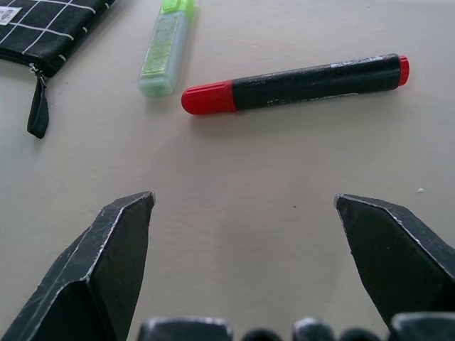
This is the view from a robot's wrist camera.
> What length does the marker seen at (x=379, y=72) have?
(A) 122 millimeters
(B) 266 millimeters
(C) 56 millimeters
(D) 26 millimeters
(A)
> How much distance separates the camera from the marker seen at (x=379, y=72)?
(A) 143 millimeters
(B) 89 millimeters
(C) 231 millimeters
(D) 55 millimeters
(A)
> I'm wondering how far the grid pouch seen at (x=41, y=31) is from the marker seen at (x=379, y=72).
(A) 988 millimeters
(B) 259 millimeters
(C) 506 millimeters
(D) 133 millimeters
(B)
